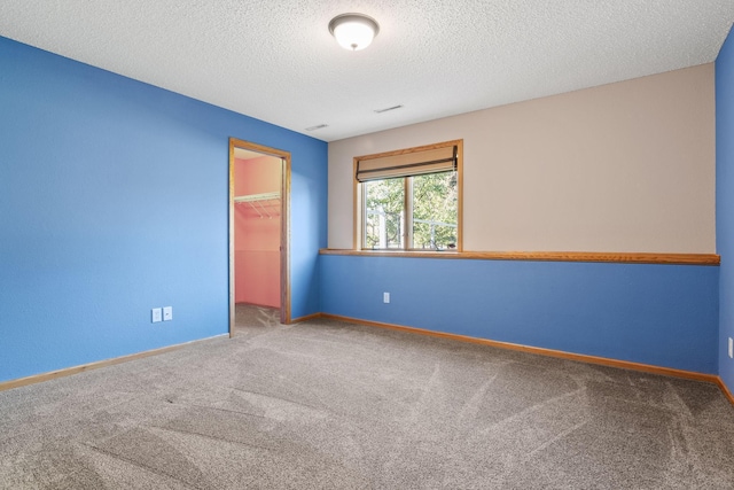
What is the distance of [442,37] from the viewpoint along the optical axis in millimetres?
2381

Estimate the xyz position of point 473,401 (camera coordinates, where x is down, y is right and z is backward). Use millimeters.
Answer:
(971, 661, -2275)

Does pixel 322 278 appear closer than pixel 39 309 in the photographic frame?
No

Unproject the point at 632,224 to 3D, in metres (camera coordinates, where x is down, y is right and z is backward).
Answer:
(-0.17, 2.16, -2.97)

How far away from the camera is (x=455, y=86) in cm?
315

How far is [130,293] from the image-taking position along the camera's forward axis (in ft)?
9.91

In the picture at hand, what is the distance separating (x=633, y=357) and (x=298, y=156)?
12.9 ft

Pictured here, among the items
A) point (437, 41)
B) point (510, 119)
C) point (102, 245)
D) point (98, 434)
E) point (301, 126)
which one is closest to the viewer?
point (98, 434)

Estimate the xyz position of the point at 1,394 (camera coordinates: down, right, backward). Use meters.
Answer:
(0.96, -2.34, -2.34)

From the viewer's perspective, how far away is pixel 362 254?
445 cm

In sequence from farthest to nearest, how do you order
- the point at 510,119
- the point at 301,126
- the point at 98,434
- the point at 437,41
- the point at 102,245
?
1. the point at 301,126
2. the point at 510,119
3. the point at 102,245
4. the point at 437,41
5. the point at 98,434

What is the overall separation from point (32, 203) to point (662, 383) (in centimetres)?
455

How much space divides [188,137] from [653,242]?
4.09 meters

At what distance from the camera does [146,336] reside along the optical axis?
3125 millimetres

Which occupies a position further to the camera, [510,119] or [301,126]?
[301,126]

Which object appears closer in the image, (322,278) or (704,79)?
(704,79)

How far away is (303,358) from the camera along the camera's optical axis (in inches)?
122

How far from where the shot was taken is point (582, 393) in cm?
239

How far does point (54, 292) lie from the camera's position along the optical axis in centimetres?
263

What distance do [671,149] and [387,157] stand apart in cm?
265

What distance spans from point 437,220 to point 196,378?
2804 millimetres

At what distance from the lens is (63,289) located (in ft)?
8.75

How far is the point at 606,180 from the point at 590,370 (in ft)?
5.11
